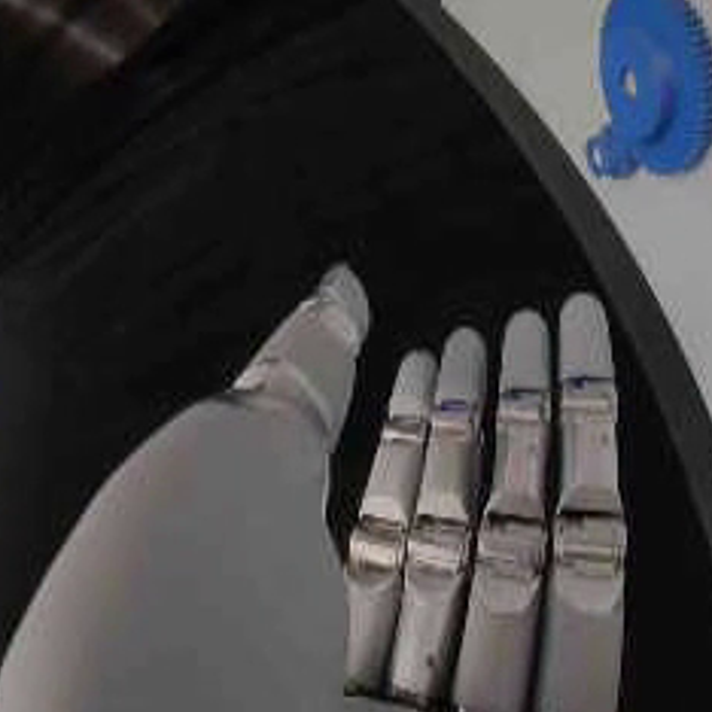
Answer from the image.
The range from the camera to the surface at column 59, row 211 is 128 cm.
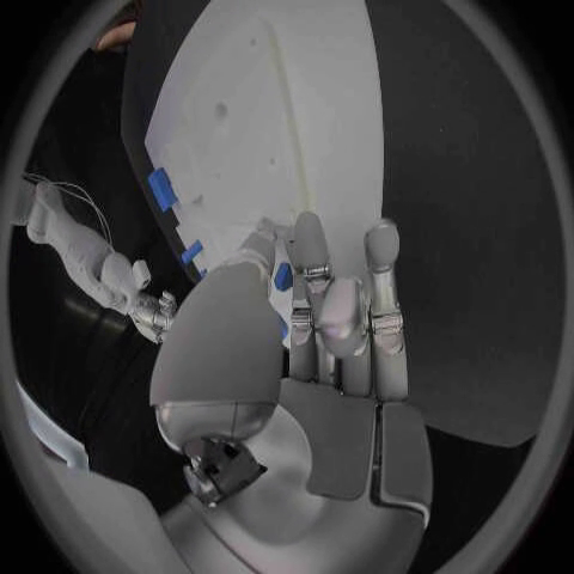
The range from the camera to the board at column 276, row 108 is 7 cm.
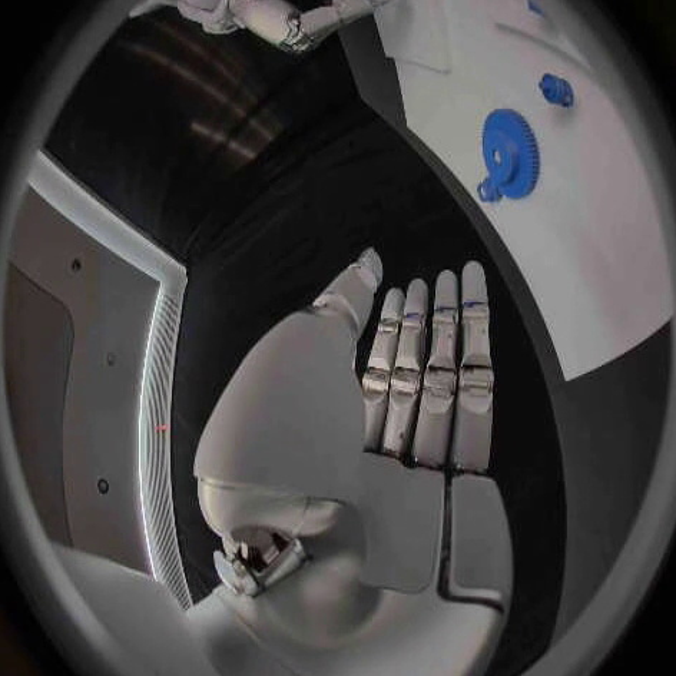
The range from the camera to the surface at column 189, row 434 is 110 cm.
